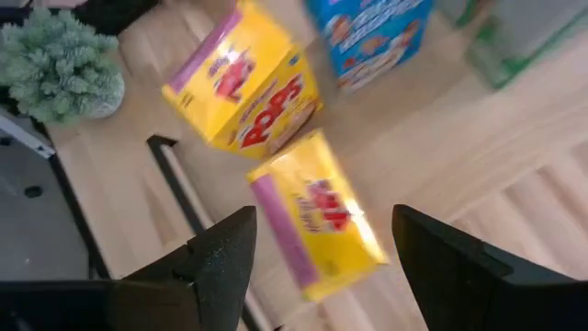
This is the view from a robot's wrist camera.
(1) how far is the blue box located at (372, 28) away from the gripper tips
[1] 24.4 in
[2] 53.6 in
[3] 5.1 in
[4] 11.1 in
Solution: 3
(2) Across and up/down, how far is the yellow cereal box located at (242, 91) from where the TCP is pointing?
[1] left 1.5 in and down 1.5 in
[2] left 1.5 in and up 1.5 in
[3] right 1.5 in and down 1.5 in
[4] right 1.5 in and up 1.5 in
Solution: 2
(3) Does the dark strip located at (156, 141) appear on the left or right relative to the tool tip?
[1] right
[2] left
Solution: 2
(4) how far forward along the approach axis is the yellow cereal box located at (242, 91) relative to the finger tips
[1] 2.3 in
[2] 1.2 in
Solution: 1
